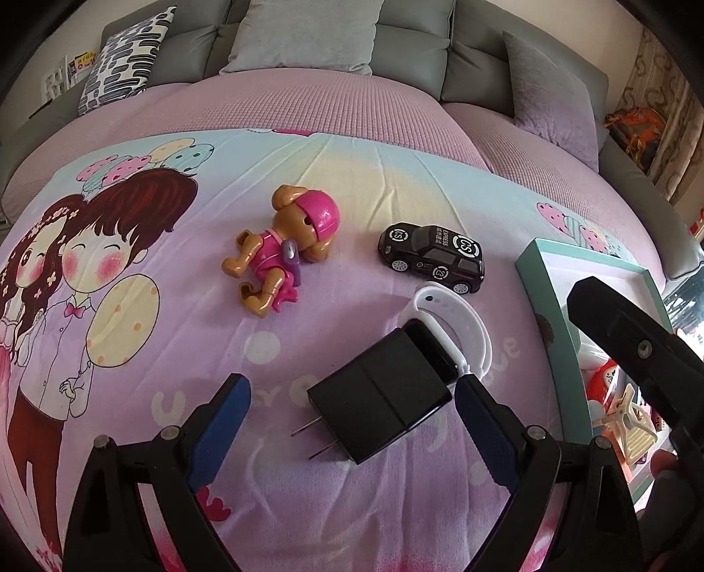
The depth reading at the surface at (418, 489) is 104 mm.
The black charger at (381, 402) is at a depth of 102 mm.
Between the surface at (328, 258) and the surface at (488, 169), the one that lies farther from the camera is the surface at (488, 169).
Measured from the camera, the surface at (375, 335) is 143 mm away.
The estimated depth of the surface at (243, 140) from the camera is 235 mm.
